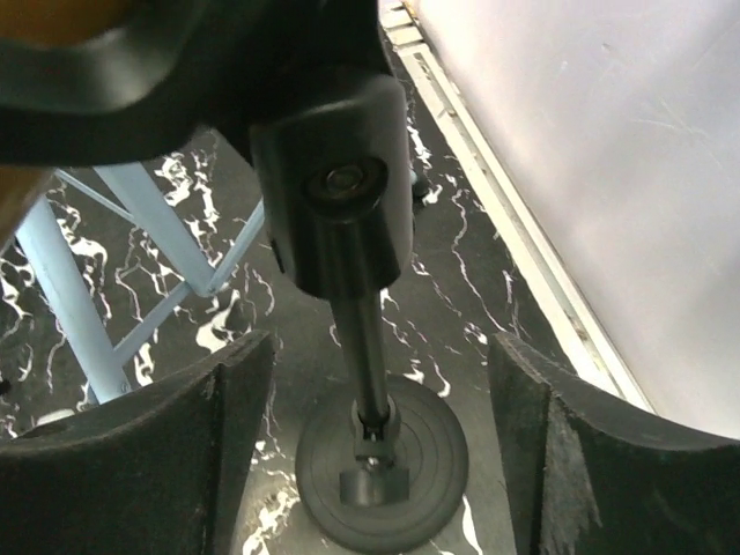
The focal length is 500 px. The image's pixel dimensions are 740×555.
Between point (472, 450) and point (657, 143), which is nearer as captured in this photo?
point (657, 143)

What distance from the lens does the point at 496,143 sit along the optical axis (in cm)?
46.9

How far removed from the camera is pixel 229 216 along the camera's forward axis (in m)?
0.43

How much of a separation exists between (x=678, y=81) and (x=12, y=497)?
299 mm

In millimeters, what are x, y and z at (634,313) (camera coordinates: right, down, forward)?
(193, 27, 352)

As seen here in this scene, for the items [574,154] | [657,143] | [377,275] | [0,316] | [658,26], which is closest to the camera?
[377,275]

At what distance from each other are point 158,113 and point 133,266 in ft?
1.30

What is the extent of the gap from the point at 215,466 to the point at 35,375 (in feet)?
1.10

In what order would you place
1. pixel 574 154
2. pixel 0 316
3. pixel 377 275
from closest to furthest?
pixel 377 275 < pixel 574 154 < pixel 0 316

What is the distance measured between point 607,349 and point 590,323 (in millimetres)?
24

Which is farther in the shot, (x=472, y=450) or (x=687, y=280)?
(x=472, y=450)

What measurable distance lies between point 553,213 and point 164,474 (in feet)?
1.28

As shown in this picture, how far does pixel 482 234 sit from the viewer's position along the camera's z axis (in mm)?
408

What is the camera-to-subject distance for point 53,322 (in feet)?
1.27

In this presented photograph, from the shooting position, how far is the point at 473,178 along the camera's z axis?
1.427ft

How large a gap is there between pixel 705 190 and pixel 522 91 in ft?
0.61

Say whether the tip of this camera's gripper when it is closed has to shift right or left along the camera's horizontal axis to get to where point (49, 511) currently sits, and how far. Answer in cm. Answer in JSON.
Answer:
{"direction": "left", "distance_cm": 3.9}

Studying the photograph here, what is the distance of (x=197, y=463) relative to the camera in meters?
0.10

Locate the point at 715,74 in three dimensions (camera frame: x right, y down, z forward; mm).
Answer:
(162, -95, 224)

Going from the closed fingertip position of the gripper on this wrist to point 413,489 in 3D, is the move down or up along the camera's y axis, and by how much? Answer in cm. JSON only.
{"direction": "down", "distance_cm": 11.8}

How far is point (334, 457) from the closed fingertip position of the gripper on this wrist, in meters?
0.21

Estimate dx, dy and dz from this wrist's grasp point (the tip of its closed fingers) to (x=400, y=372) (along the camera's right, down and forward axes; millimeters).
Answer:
(20, 49, 209)

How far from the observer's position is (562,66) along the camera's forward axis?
1.096 ft

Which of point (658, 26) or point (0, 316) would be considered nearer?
point (658, 26)

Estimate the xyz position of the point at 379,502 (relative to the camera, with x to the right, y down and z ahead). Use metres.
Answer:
(0.004, 0.085, 0.187)

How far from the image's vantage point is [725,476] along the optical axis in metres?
0.04

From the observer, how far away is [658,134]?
10.61 inches
